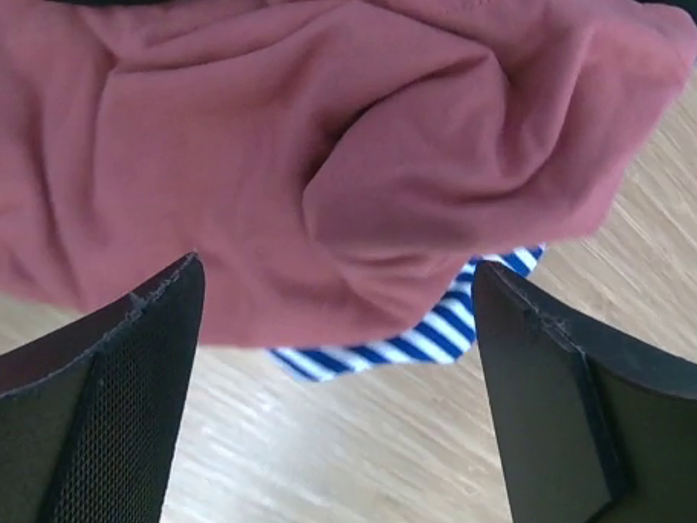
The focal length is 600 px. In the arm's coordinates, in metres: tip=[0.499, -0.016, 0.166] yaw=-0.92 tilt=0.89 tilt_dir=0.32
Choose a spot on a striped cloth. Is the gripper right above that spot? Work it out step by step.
Striped cloth: pixel (444, 337)
Going straight down, the gripper lands at: (286, 244)
Error right in the picture ≈ 0.061 m
Error up in the picture ≈ -0.037 m
Picture right, in the arm's axes = (cos(yaw), sin(yaw)) = (cos(-0.92), sin(-0.92)) = (0.606, -0.796)
Picture up, in the arm's axes = (-sin(yaw), cos(yaw)) = (0.796, 0.606)
Move = error right × picture right + error up × picture up = 0.061 × (0.606, -0.796) + (-0.037) × (0.796, 0.606) = (0.008, -0.071) m
New position = tip + move = (0.499, -0.016) + (0.008, -0.071) = (0.507, -0.087) m
Length of the move = √(0.008² + (-0.071)²) = 0.071 m
Lined up (within 0.02 m)? 0.071 ≥ 0.02, so no
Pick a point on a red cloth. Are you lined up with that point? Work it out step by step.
Red cloth: pixel (462, 124)
Going straight down, the gripper lands at: (286, 244)
Error right in the picture ≈ 0.037 m
Error up in the picture ≈ 0.037 m
Picture right, in the arm's axes = (cos(yaw), sin(yaw)) = (cos(-0.92), sin(-0.92)) = (0.606, -0.796)
Picture up, in the arm's axes = (-sin(yaw), cos(yaw)) = (0.796, 0.606)
Move = error right × picture right + error up × picture up = 0.037 × (0.606, -0.796) + 0.037 × (0.796, 0.606) = (0.052, -0.007) m
New position = tip + move = (0.499, -0.016) + (0.052, -0.007) = (0.551, -0.023) m
Length of the move = √(0.052² + (-0.007)²) = 0.052 m
Lined up (within 0.02 m)? 0.052 ≥ 0.02, so no
